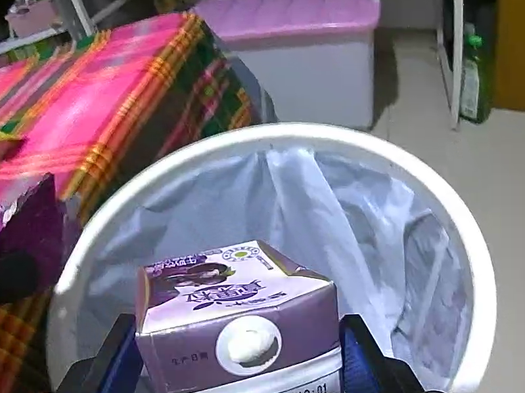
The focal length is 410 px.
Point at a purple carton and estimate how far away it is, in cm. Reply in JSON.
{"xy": [236, 328], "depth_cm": 9.4}
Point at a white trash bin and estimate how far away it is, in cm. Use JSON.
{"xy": [342, 201], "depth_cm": 27.4}
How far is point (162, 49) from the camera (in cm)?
38.4
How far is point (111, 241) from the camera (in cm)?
26.1
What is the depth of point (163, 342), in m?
0.091
